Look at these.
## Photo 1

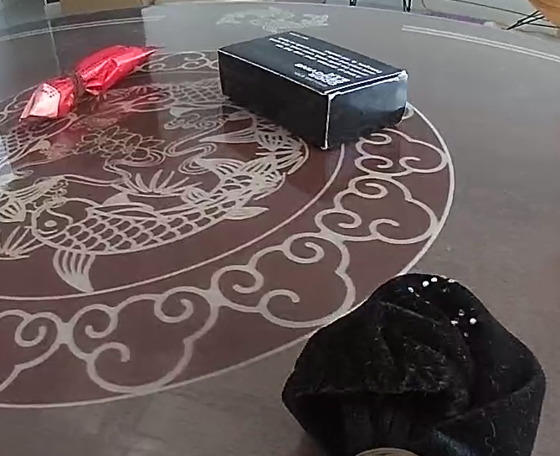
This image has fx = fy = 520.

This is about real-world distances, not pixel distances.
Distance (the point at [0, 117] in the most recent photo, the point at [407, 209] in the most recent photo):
314mm.
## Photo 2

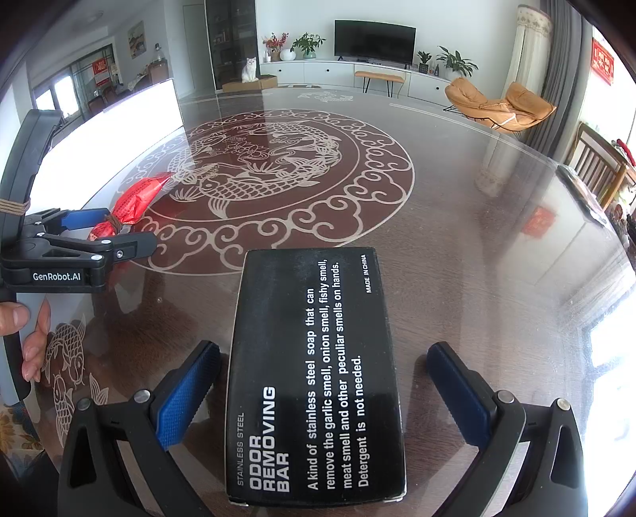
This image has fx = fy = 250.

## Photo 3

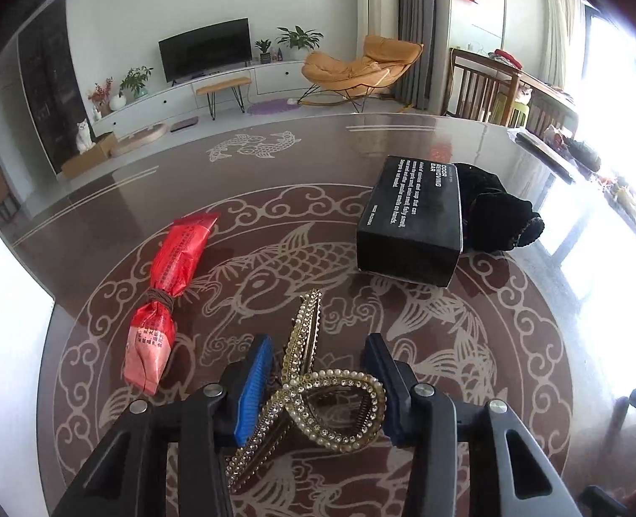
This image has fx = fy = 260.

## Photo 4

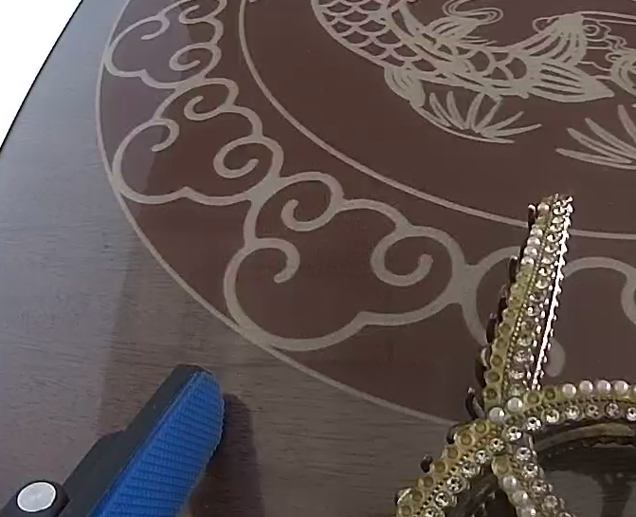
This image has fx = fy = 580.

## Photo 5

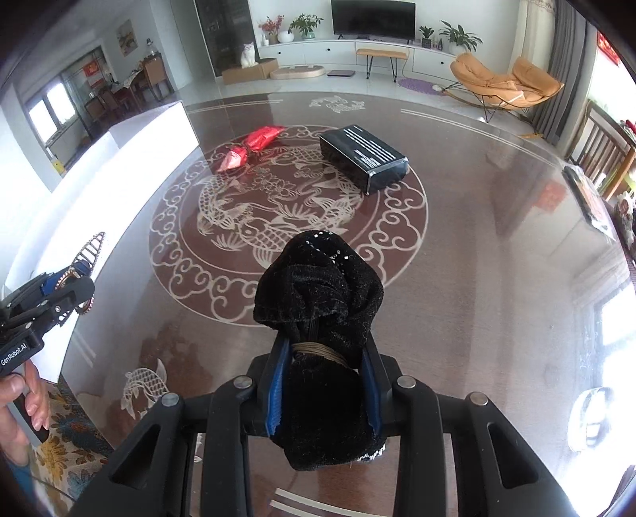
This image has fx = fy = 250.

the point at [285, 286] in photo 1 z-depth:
190mm.
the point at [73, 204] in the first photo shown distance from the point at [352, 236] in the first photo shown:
138mm.
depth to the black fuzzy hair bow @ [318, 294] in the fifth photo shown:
105mm.
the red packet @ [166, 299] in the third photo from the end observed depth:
125mm.
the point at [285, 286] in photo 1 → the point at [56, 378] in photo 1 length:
89mm.
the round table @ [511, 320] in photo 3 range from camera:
131mm.
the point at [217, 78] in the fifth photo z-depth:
2447mm.
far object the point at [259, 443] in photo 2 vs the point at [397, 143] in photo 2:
The point at [397, 143] in photo 2.
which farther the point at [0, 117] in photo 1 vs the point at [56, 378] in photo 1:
The point at [0, 117] in photo 1.
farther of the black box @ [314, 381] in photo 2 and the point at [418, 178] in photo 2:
The point at [418, 178] in photo 2.
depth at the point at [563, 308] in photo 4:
120mm.
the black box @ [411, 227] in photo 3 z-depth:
133mm.
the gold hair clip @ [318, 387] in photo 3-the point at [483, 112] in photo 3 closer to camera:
The gold hair clip @ [318, 387] in photo 3.
